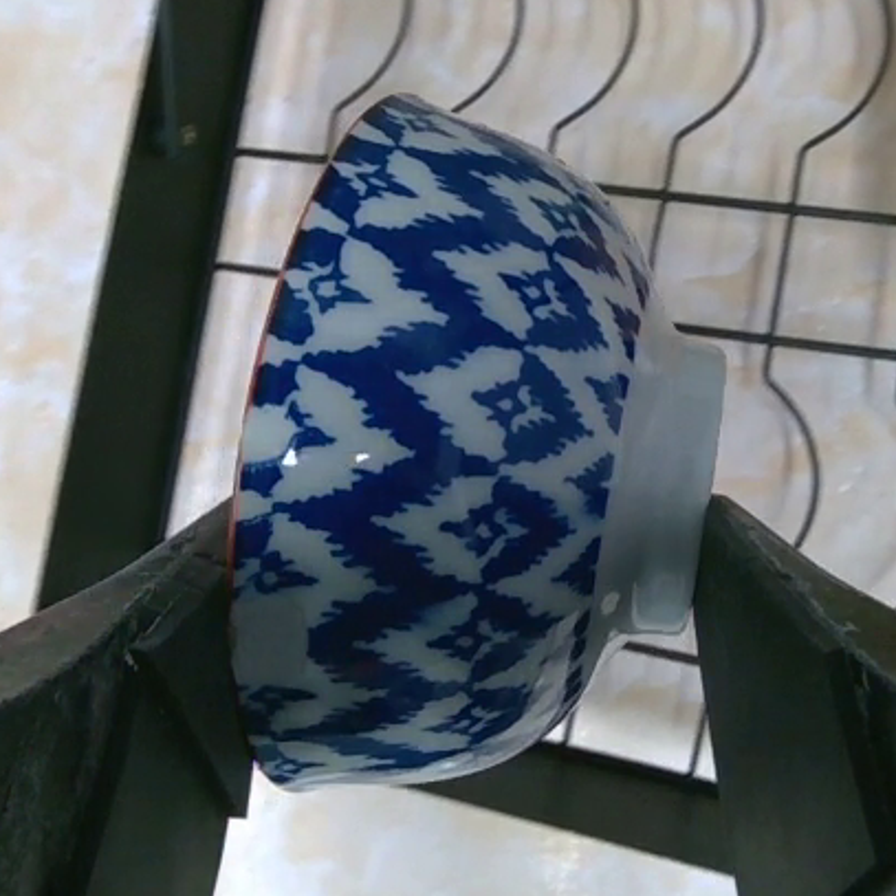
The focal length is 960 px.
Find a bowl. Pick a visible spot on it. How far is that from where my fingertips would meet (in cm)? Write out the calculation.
Where the fingertips would meet: at (479, 514), depth ≈ 14.9 cm
Bowl: at (487, 399), depth ≈ 11.4 cm
Ahead = object depth − fingertip depth = 11.4 − 14.9 = -3.5 cm
Right of the fingertips ≈ 0.2 cm
Down from the fingertips ≈ -1.8 cm
Distance = √(ahead² + right² + down²) = √((-3.5)² + 0.2² + (-1.8)²) = 3.9 cm
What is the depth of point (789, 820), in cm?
9.6
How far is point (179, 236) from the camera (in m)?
0.28
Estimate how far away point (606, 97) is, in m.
0.30
